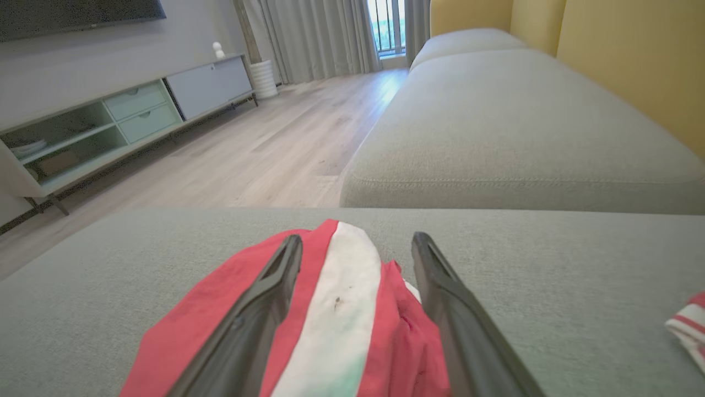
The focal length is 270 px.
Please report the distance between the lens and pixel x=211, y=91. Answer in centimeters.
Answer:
Looks like 224.2 cm.
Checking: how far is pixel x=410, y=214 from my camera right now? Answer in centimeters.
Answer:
Estimated at 30.9 cm.
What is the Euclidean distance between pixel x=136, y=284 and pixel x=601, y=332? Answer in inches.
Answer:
About 15.5 in, straight-line.
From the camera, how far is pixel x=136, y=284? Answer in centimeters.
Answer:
Around 27.6 cm.
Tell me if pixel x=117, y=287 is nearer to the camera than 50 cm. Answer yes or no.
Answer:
yes
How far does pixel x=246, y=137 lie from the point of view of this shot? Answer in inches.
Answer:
Depth: 78.7 in.
